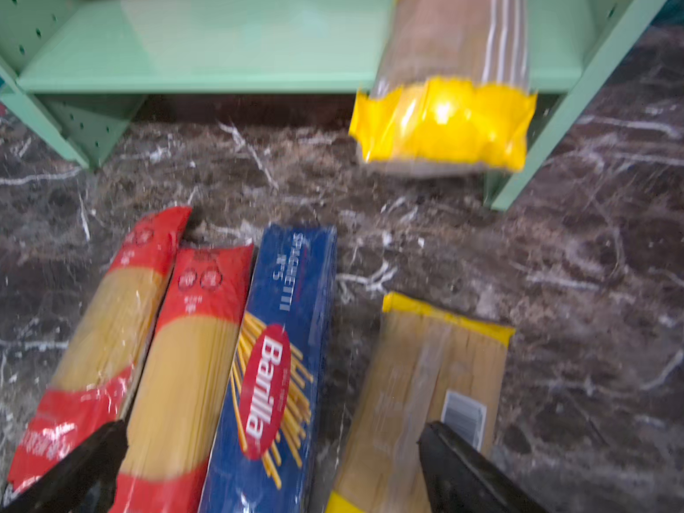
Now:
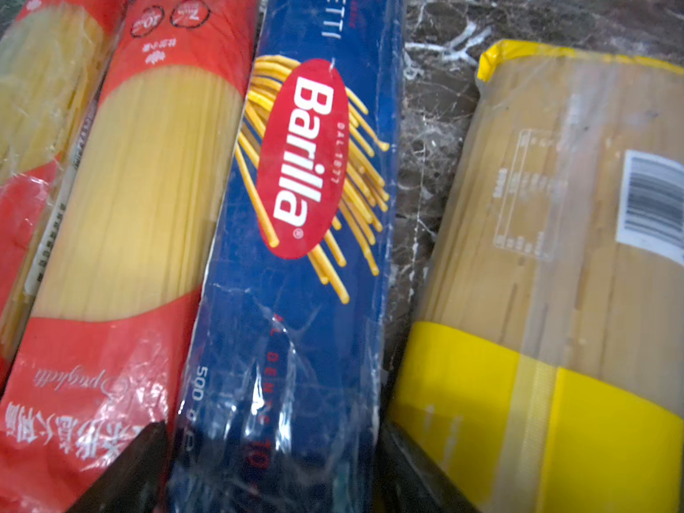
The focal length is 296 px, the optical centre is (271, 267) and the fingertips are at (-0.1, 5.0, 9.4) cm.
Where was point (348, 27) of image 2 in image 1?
[294, 302]
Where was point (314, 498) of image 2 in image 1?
out of view
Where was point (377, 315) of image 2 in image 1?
[298, 493]
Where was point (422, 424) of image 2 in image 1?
out of view
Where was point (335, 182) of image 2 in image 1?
[279, 410]
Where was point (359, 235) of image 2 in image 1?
[290, 443]
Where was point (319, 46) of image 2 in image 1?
[278, 315]
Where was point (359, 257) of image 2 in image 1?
[290, 458]
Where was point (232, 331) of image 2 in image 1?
[221, 499]
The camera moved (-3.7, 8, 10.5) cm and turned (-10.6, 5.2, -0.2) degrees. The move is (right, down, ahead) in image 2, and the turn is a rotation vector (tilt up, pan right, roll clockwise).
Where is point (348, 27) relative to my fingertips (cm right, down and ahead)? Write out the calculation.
Match in image 1: (294, 302)
Lens distortion: small, but non-square pixels can throw off triangulation
Estimated depth ≈ 12.9 cm
Right of the camera ≈ 3.4 cm
Down from the camera ≈ -9.8 cm
Offset = (right, down, depth) - fingertips = (3.4, -9.8, 12.9) - (-0.1, 5.0, 9.4) = (3.5, -14.8, 3.5) cm
Between the fingers? no
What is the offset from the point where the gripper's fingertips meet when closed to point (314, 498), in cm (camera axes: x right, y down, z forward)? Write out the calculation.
Match in image 1: out of view, so can't triangulate
Estimated depth ≈ 8.0 cm
Right of the camera ≈ 1.2 cm
Down from the camera ≈ 5.9 cm
Offset = (right, down, depth) - fingertips = (1.2, 5.9, 8.0) - (-0.1, 5.0, 9.4) = (1.3, 0.9, -1.4) cm
Between the fingers? yes
